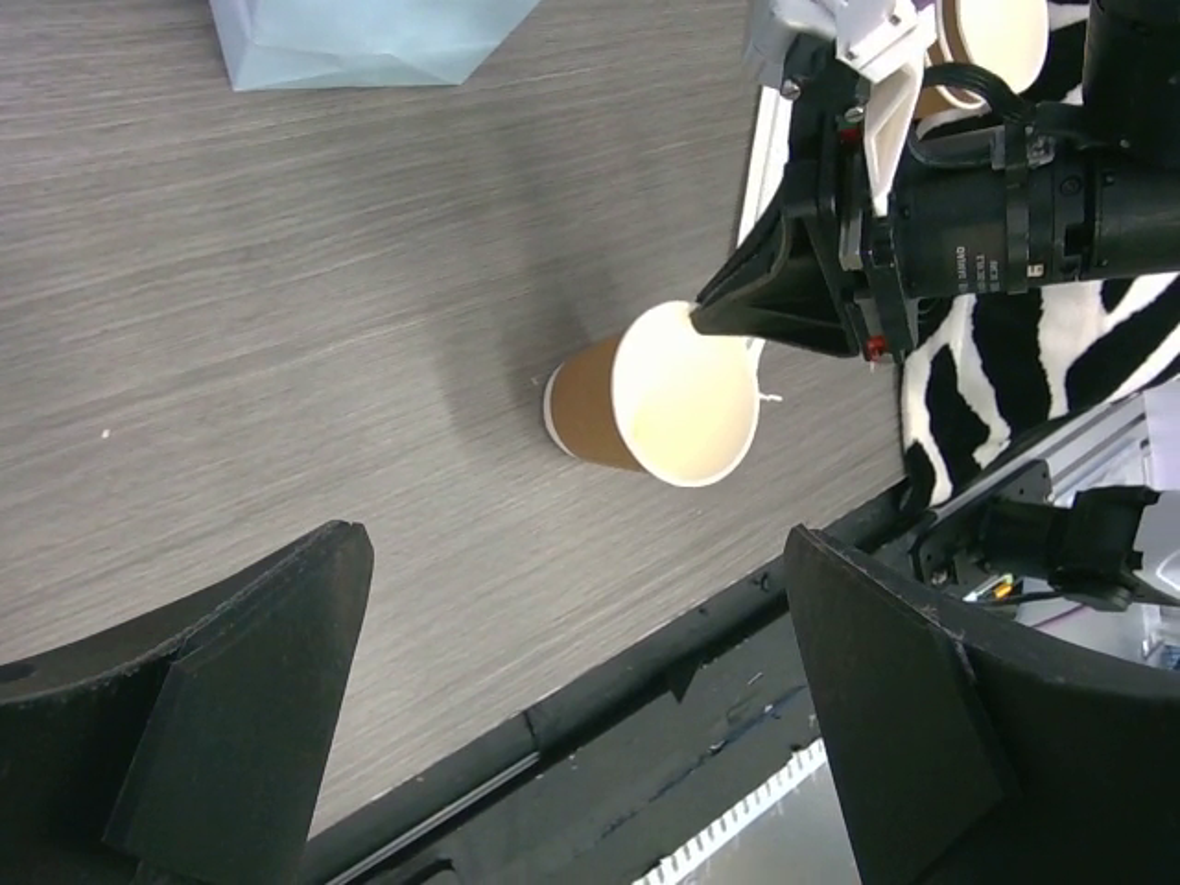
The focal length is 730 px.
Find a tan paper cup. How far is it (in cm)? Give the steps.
Location: (660, 401)
Opposite edges: (566, 362), (758, 415)
Apparent size = sqrt((758 - 566)^2 + (415 - 362)^2) = 199 px
Physical size ≈ 10.2 cm
Depth = focal length * physical size / apparent size = 730 * 10.2 / 199 = 37.4 cm
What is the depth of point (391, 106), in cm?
35.8
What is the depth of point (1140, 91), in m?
0.190
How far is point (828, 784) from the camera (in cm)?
54.5
